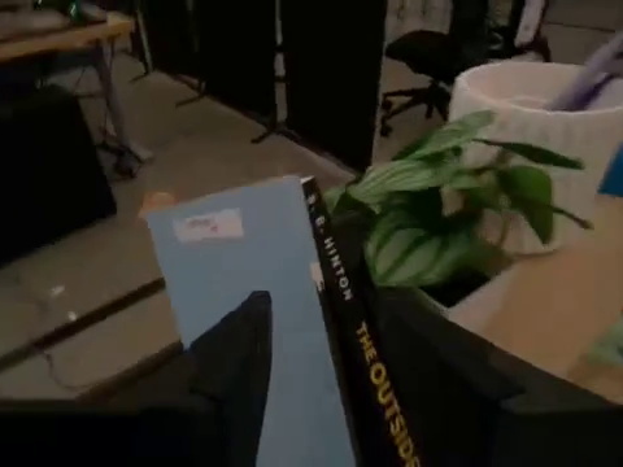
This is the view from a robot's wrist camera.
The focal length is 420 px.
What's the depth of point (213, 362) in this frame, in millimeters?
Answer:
66 mm from the camera.
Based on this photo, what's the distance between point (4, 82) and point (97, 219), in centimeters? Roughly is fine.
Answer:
About 71 cm.
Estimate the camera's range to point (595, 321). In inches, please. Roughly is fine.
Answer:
Estimated at 12 in.
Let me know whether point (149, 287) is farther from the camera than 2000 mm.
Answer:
No.
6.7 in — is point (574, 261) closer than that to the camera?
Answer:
No.
